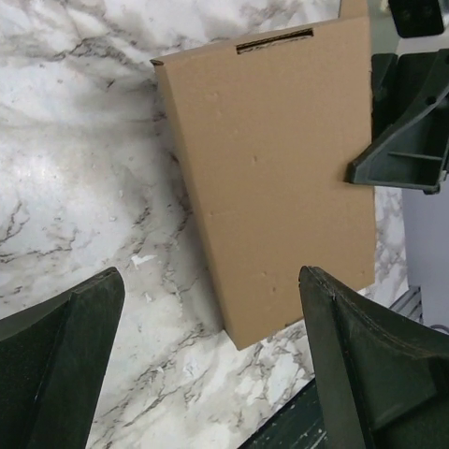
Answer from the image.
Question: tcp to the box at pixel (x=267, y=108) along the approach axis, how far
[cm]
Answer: Roughly 10.8 cm

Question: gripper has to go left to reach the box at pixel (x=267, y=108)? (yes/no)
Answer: No

